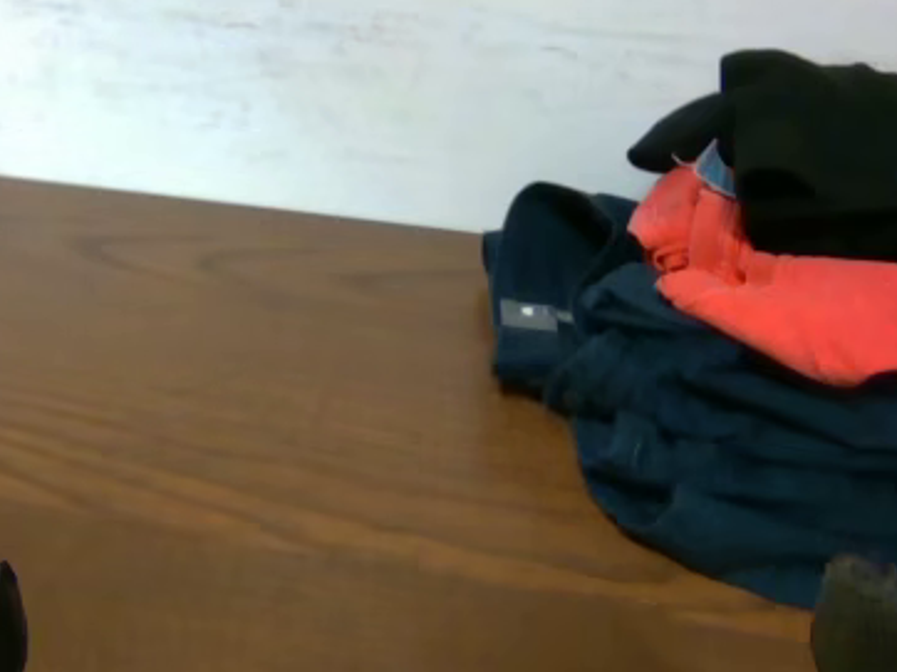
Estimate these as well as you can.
How far in front of the end effector tip, along its axis, is the navy blue garment at (761, 469)? I need it in cm.

approximately 21.6cm

tcp to the small grey tag at (531, 318) along the approach axis, how far
I need it in cm.

approximately 31.7cm

The cloth at (851, 321): how far in front of the fingers, along the direction the hand points? I need it in cm.

approximately 22.8cm

In which direction and by how much should the end effector translate sideways to align with the navy blue garment at (761, 469)? I need it in cm.

right: 14.8cm

How far to the left or right of where the gripper is pointing is the small grey tag at (531, 318)? I need it in cm.

right: 6.1cm

how far is the cloth at (851, 321) off the gripper centerline, left or right? I need it in cm.

right: 17.8cm

